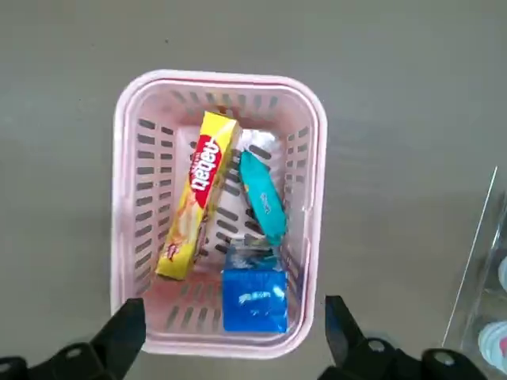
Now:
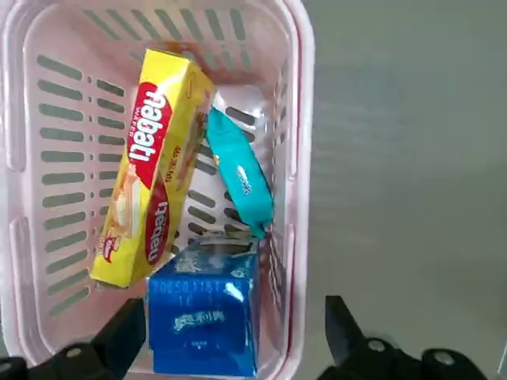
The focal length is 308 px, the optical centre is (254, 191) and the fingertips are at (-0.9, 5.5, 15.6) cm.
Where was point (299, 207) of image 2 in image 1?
[314, 227]
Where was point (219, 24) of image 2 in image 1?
[260, 101]
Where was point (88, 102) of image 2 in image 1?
[157, 144]
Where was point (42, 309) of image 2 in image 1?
[133, 291]
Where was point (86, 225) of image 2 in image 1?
[152, 234]
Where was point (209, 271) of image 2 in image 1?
[259, 267]
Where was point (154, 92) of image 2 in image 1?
[210, 142]
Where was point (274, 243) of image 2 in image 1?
[288, 249]
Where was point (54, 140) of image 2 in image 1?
[141, 175]
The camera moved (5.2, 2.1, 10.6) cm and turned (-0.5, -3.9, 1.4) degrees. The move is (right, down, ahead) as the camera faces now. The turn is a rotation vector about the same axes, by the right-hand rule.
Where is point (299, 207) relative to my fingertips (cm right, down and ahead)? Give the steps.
Same point in image 1: (314, 227)
Lens distortion: small
Corrected for the turn = (314, 227) rotated by (0.5, 3.9, -1.4) degrees = (337, 223)
Parallax in x = 337 - 299 = 38 px
Pixels from centre = 337 - 254 = 83 px
Depth = (focal length * move right - pixels from centre * move ahead) / parallax = (308 * 5.2 - 83 * 10.6) / 38 = (1601.6 - 879.8) / 38 = 721.8 / 38 = 19.0 cm
Right of the camera = (x - centre x) * depth / focal length = (299 - 254) * 19.0 / 308 = 2.8 cm
Down from the camera = (y - centre y) * depth / focal length = (207 - 191) * 19.0 / 308 = 1.0 cm
Offset = (right, down, depth) - fingertips = (2.8, 1.0, 19.0) - (-0.9, 5.5, 15.6) = (3.7, -4.5, 3.4) cm
Is that point where the fingertips would close? no
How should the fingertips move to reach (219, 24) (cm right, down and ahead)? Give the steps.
Same point in image 1: (260, 101)
Lens distortion: small
Corrected for the turn = (260, 101) rotated by (0.5, 3.9, -1.4) degrees = (279, 97)
Parallax in y = 97 - 24 = 73 px
Pixels from centre = 97 - 191 = -94 px
Depth = (focal length * move down - pixels from centre * move ahead) / parallax = (308 * 2.1 - (-94) * 10.6) / 73 = (646.8 - (-996.4)) / 73 = 1643.2 / 73 = 22.5 cm
Right of the camera = (x - centre x) * depth / focal length = (219 - 254) * 22.5 / 308 = -2.6 cm
Down from the camera = (y - centre y) * depth / focal length = (24 - 191) * 22.5 / 308 = -12.2 cm
Offset = (right, down, depth) - fingertips = (-2.6, -12.2, 22.5) - (-0.9, 5.5, 15.6) = (-1.7, -17.7, 6.9) cm
Is that point where the fingertips would close? no
